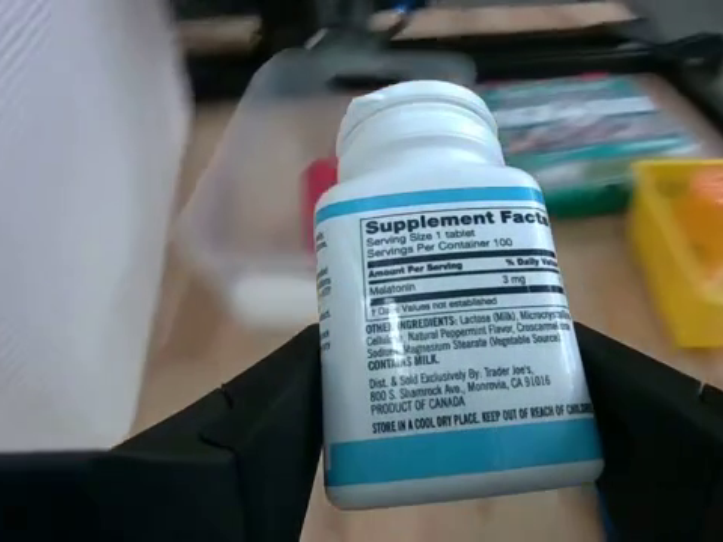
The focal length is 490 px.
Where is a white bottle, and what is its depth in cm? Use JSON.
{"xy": [458, 408], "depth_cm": 8.0}
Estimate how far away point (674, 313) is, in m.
0.276
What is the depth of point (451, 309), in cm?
8.6
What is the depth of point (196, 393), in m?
0.257
